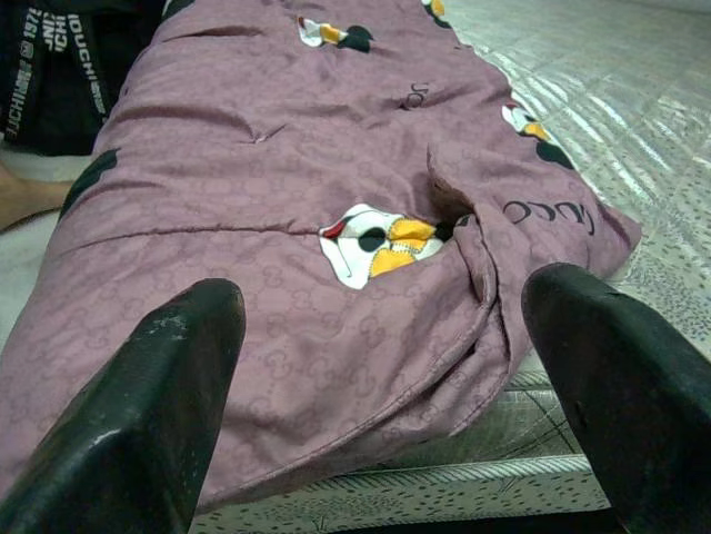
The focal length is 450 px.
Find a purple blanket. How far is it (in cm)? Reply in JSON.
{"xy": [331, 160], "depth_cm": 41.5}
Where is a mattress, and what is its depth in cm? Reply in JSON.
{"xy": [611, 78], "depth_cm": 82.8}
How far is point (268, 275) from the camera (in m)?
0.30
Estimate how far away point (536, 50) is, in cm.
87.9
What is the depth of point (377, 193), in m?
0.39
